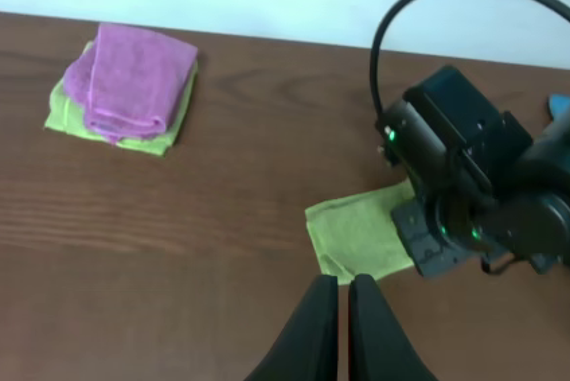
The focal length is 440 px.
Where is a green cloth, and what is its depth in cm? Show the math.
Pixel: (351, 226)
Edges: (356, 196), (378, 278)
Apparent size = sqrt((378 - 356)**2 + (278 - 196)**2) = 85 px
True size ~ 10.4 cm
Distance from the camera = focal length * true size / apparent size = 440 * 10.4 / 85 = 53.8 cm
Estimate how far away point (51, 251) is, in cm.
47.2
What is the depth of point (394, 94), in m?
0.69
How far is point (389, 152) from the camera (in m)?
0.32
